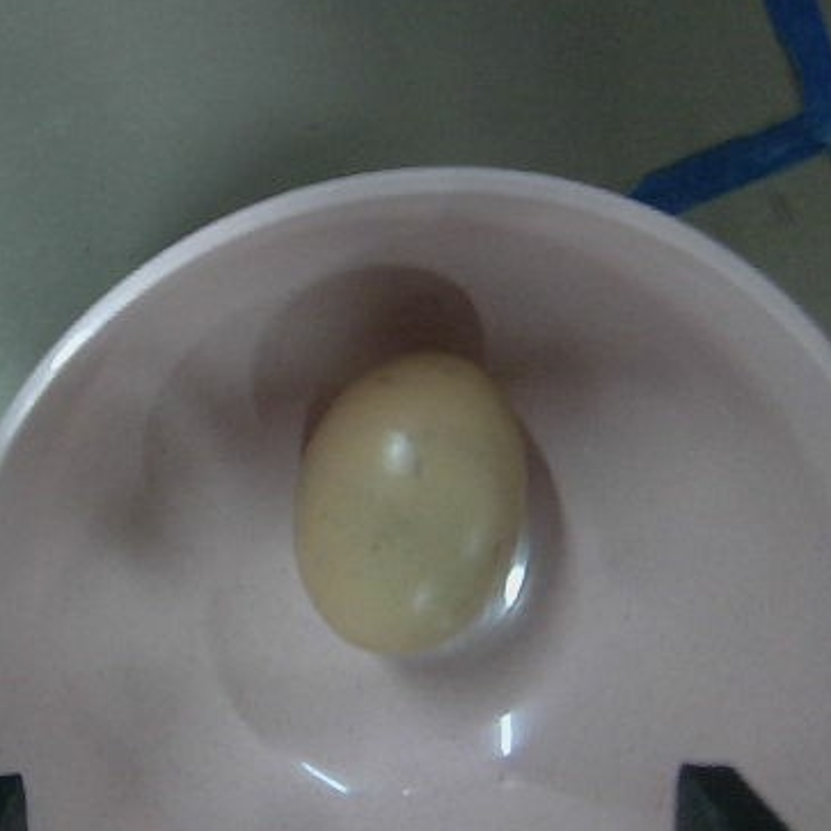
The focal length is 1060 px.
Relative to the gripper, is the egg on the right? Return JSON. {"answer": true}
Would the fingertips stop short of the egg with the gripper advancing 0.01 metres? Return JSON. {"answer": true}
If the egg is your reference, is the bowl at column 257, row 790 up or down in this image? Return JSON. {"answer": "down"}
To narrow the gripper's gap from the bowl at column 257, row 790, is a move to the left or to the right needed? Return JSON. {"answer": "left"}
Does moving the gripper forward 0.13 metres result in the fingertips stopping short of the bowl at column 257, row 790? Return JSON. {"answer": false}
